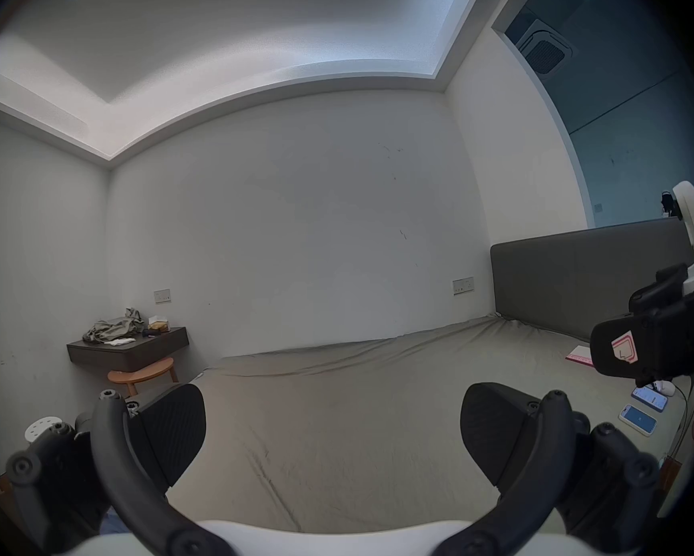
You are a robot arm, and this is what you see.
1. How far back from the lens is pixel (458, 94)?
Depth: 126.4 centimeters.
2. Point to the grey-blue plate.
I can't spot any grey-blue plate.
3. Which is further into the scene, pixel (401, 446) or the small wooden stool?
The small wooden stool lies farther out.
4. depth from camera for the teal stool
This photo doesn't show any teal stool.
